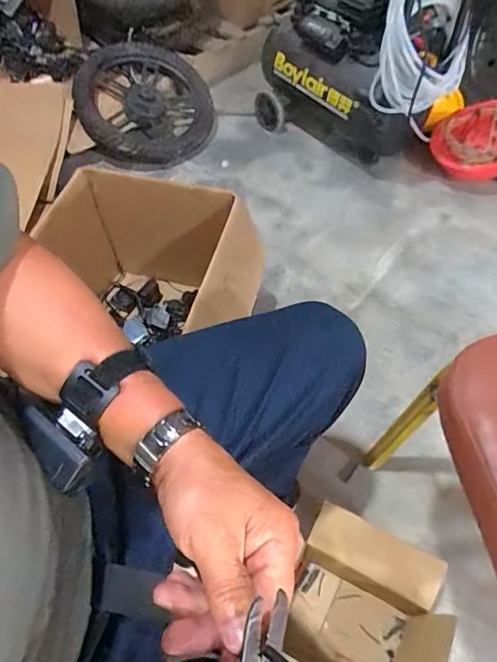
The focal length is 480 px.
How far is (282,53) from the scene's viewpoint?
4.111 feet

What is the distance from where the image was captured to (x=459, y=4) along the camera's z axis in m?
1.07

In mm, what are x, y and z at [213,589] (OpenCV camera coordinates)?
(-19, 142, 266)

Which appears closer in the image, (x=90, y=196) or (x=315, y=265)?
(x=90, y=196)

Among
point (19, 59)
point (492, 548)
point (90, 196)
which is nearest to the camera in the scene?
point (492, 548)

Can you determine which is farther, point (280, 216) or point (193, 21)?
point (193, 21)

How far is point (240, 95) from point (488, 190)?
774mm

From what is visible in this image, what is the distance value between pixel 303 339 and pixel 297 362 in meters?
0.03

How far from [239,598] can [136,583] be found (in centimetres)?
15.2

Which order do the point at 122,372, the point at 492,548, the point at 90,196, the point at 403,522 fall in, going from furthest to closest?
the point at 90,196 > the point at 403,522 > the point at 492,548 > the point at 122,372

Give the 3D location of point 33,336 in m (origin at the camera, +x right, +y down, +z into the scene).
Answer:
(-0.153, 0.004, 0.346)

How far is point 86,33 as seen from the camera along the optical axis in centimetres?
143.9

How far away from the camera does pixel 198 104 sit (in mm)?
1404

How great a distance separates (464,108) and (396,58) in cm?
34.1

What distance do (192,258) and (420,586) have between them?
681mm

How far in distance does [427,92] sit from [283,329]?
0.80 m

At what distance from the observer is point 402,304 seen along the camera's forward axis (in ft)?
3.55

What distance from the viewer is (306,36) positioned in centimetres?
118.2

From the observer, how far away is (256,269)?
870mm

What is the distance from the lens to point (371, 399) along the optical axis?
0.96m

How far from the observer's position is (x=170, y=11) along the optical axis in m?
1.26

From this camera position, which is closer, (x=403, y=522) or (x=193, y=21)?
(x=403, y=522)

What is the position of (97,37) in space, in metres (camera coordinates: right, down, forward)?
(-0.444, -0.864, 1.428)
